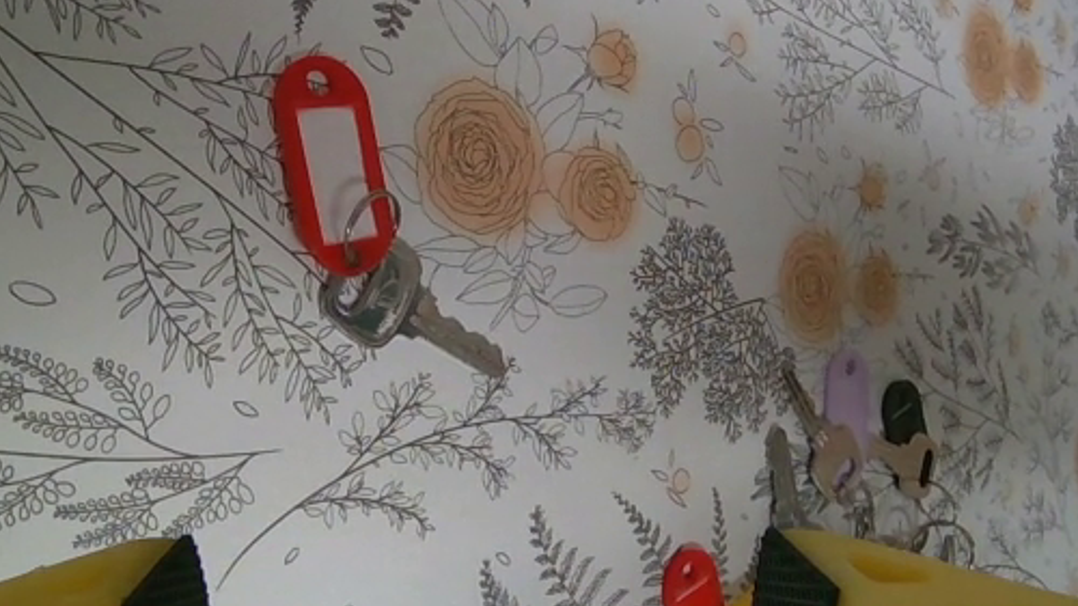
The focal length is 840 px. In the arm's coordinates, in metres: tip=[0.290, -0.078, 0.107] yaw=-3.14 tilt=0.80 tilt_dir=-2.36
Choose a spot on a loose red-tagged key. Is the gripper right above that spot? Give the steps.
Loose red-tagged key: pixel (333, 177)
Going straight down, the gripper lands at: (205, 465)
Gap right in the image ≈ 0.026 m
Gap up in the image ≈ 0.061 m
Image right, in the arm's axes = (cos(yaw), sin(yaw)) = (cos(-3.14), sin(-3.14)) = (-1.000, -0.002)
Image up, in the arm's axes = (-sin(yaw), cos(yaw)) = (0.002, -1.000)
Move = gap right × image right + gap up × image up = 0.026 × (-1.000, -0.002) + 0.061 × (0.002, -1.000) = (-0.026, -0.061) m
New position = tip + move = (0.290, -0.078) + (-0.026, -0.061) = (0.264, -0.139) m
Distance to move = √((-0.026)² + (-0.061)²) = 0.066 m
Lined up (within 0.02 m)? 0.066 ≥ 0.02, so no
